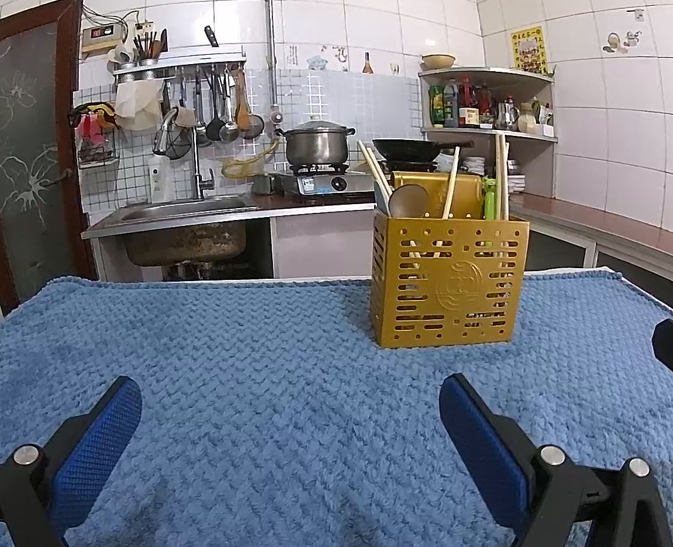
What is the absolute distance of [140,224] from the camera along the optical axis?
989mm

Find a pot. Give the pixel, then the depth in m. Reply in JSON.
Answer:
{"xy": [316, 142], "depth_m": 1.299}

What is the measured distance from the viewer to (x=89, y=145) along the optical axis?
1.218 meters

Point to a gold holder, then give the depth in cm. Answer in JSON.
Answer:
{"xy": [449, 282], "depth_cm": 33.8}

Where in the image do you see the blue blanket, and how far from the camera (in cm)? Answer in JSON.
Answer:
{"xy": [264, 373], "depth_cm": 30.7}

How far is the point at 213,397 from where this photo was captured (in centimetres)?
27.1

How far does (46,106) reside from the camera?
116.7 cm

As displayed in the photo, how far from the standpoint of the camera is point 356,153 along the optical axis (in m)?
1.773

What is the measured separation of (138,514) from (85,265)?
1708 mm

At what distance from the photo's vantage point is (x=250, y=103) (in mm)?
1510

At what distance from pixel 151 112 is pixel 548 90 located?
1.939m

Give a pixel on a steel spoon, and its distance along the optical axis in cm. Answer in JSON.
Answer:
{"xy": [407, 200], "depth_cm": 37.7}

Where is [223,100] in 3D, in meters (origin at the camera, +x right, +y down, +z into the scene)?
(-0.471, -0.760, 1.404)

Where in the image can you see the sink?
(183, 212)

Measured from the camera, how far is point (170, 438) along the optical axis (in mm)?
221

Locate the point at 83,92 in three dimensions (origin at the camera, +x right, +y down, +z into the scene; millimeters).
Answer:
(-1128, -853, 1214)

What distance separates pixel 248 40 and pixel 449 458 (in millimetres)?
1778

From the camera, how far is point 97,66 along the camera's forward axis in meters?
1.197

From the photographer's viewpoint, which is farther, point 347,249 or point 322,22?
point 322,22

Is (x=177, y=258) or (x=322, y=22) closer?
(x=177, y=258)

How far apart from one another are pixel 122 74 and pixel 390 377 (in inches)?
63.49

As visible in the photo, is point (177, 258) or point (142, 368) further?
point (177, 258)

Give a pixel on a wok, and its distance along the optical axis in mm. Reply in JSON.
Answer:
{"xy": [406, 149], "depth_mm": 1446}
